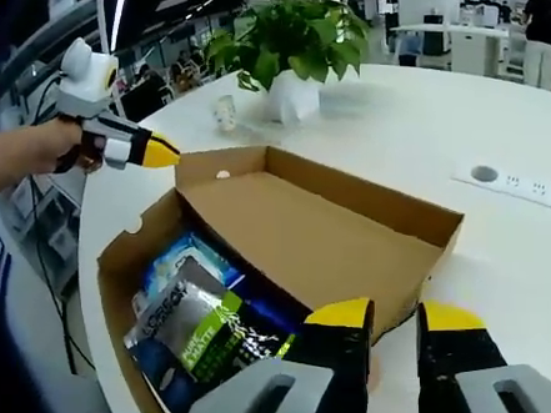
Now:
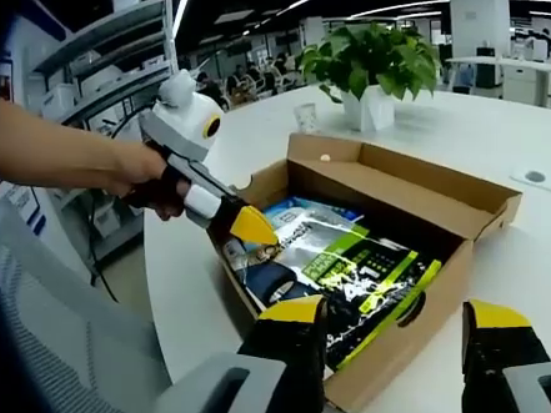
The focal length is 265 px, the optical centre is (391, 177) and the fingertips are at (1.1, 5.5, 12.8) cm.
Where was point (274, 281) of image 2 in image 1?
[159, 366]
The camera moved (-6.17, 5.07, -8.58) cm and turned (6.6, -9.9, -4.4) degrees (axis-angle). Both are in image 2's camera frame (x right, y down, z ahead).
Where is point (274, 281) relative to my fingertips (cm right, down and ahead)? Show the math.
In image 1: (159, 366)
Lens distortion: too large to triangulate
Depth ≈ 19.5 cm
Right of the camera ≈ -9.9 cm
Down from the camera ≈ 8.8 cm
From the fingertips = (right, down, depth) − fingertips = (-9.9, 8.8, 19.5) − (1.1, 5.5, 12.8) = (-11.0, 3.3, 6.7) cm
Between the fingers? no
